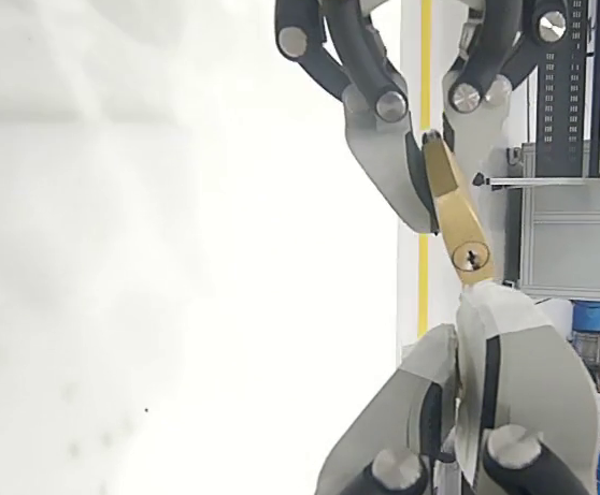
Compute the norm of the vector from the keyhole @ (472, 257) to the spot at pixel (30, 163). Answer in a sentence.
Measured point to point, the keyhole @ (472, 257) and the spot at pixel (30, 163) are 21.3 centimeters apart.
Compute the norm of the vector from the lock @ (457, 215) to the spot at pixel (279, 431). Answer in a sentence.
Measured point to point, the lock @ (457, 215) and the spot at pixel (279, 431) are 29.7 centimeters apart.
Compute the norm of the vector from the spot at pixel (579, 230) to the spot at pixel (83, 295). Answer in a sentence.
Measured point to point, the spot at pixel (579, 230) and the spot at pixel (83, 295) are 293.7 centimeters apart.
